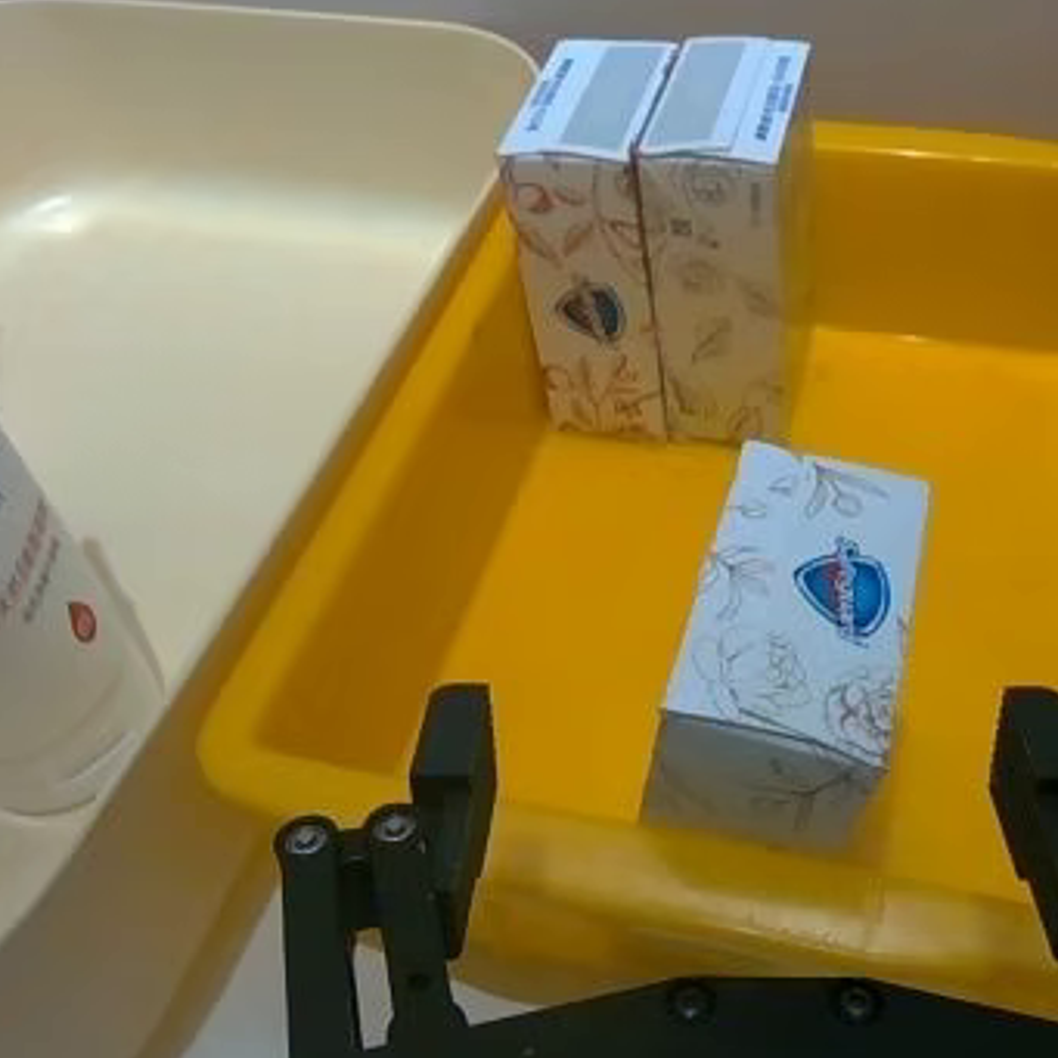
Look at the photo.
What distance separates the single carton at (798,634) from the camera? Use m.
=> 0.194 metres.
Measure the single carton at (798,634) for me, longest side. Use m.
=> 0.067 metres.
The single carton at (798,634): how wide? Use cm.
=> 3.5 centimetres.
